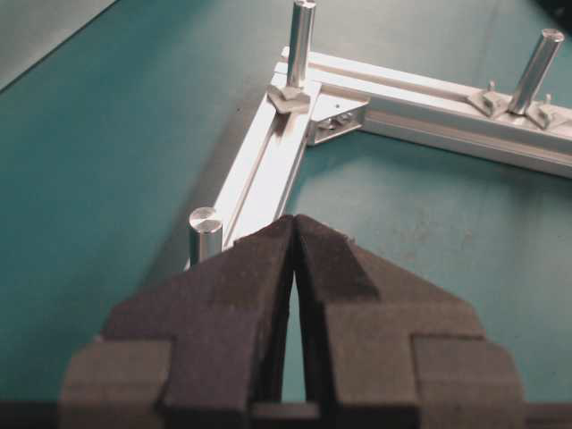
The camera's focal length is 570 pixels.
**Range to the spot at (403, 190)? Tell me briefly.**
33.8 cm.

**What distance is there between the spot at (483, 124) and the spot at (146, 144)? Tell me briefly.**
Straight line: 20.6 cm.

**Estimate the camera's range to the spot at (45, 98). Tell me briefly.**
36.3 cm or so.

